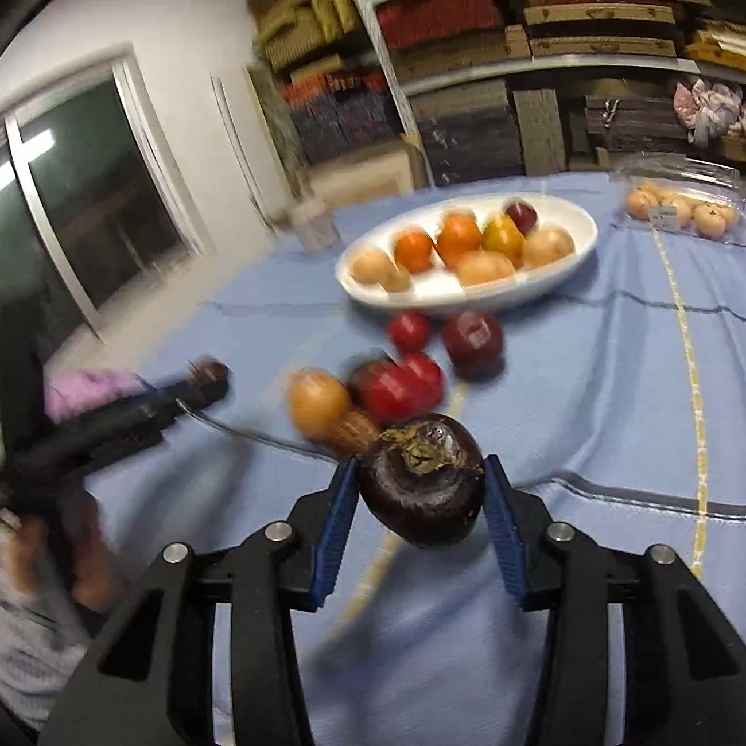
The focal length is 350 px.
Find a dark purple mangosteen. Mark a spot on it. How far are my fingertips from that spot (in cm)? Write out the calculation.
Where the fingertips would meet: at (421, 474), depth ~ 12.9 cm
Dark purple mangosteen: at (423, 482), depth ~ 10.3 cm
Forward = object depth - fingertip depth = 10.3 - 12.9 = -2.6 cm
Right of the fingertips ~ 0.1 cm
Down from the fingertips ~ -0.5 cm
Straight-line distance = sqrt(forward**2 + right**2 + down**2) = sqrt((-2.6)**2 + 0.1**2 + (-0.5)**2) = 2.6 cm
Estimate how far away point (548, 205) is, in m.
0.35
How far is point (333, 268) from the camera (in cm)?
45.8
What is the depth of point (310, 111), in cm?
129.5
